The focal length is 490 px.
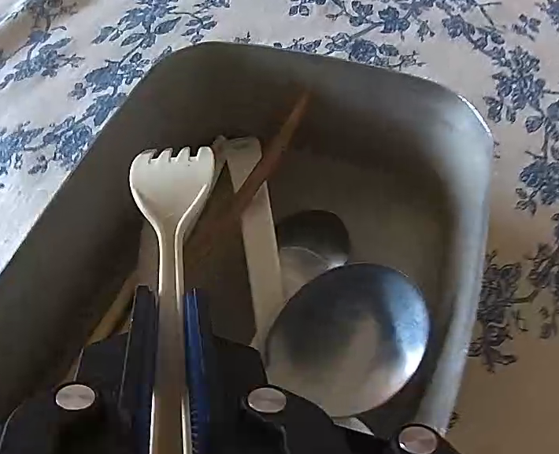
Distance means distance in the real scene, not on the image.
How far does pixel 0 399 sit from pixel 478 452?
0.155m

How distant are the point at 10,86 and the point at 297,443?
0.268 meters

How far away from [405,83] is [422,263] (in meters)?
0.066

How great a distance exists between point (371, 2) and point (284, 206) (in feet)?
0.539

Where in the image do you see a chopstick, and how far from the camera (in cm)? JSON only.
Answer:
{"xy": [275, 149], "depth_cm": 17.1}

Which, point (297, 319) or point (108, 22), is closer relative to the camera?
point (297, 319)

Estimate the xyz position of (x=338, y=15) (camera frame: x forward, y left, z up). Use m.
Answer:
(0.274, -0.041, 0.126)

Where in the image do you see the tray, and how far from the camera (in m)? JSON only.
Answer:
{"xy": [448, 126], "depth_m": 0.160}

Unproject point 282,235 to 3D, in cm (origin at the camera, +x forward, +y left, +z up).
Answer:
(18.5, -0.1, -0.3)

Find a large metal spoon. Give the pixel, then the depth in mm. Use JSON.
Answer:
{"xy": [346, 338], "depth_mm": 133}

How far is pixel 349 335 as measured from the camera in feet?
0.435

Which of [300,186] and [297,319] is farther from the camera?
[300,186]

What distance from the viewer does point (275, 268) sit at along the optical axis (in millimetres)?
153

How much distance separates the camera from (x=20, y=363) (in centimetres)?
13.2

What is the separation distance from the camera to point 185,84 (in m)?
0.177

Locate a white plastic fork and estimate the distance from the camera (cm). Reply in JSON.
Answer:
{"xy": [172, 283], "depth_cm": 12.0}

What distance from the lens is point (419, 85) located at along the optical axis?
15.9cm

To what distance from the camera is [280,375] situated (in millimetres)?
131

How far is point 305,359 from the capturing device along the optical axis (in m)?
0.132

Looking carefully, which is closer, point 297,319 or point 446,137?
point 297,319

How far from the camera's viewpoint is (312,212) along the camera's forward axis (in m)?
0.191
